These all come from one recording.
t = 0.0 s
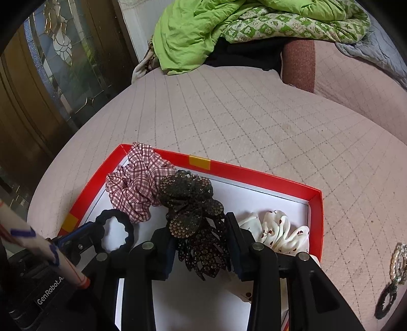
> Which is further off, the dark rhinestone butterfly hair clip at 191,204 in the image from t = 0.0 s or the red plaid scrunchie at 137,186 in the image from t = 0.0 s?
The red plaid scrunchie.
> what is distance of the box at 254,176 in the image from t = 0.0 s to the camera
15.0 cm.
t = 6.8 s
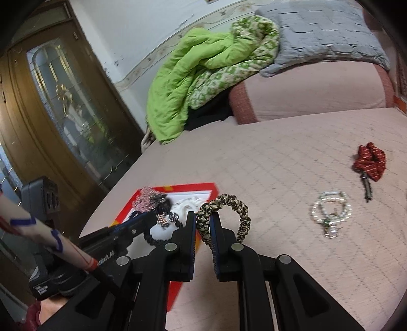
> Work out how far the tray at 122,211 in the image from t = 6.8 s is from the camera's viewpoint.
39.7 cm.
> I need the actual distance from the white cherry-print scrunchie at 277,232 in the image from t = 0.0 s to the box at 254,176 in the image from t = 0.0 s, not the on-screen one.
6.3 cm.
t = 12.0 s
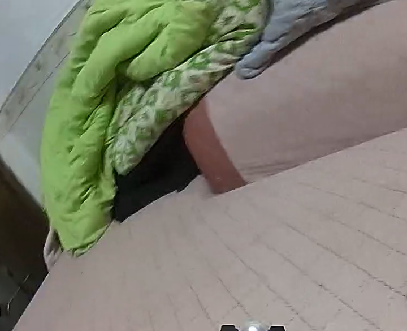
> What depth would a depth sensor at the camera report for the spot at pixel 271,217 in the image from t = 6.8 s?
23.5 cm.
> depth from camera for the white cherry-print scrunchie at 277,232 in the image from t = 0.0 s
10.4 cm.
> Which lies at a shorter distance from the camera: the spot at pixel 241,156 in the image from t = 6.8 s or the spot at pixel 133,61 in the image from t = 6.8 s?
The spot at pixel 241,156 in the image from t = 6.8 s.
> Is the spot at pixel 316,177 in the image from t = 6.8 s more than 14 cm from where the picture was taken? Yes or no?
Yes.
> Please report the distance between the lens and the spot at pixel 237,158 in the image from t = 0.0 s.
19.7 cm.
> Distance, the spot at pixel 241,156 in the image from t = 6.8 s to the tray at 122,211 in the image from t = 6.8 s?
36.8 cm.
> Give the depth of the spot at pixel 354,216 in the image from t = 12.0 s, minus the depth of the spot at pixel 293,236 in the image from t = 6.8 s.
15.3 cm.
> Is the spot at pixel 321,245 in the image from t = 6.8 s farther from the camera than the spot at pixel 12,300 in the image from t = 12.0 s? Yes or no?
No.
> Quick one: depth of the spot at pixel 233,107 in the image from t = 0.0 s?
27.2 cm.
